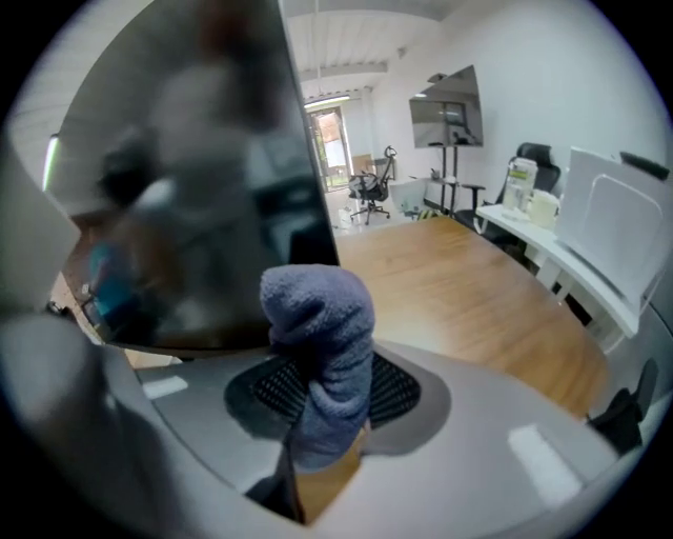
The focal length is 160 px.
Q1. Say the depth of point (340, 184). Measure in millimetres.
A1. Looks like 5165 mm.

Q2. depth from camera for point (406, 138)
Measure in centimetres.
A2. It's roughly 251.3 cm from the lens.

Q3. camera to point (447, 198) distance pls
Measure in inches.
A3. Roughly 83.8 in.

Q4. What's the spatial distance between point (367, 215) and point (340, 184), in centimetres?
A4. They're about 319.0 cm apart.

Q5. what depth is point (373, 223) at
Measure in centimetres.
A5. About 235.1 cm from the camera.

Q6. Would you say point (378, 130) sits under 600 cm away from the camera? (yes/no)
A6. yes

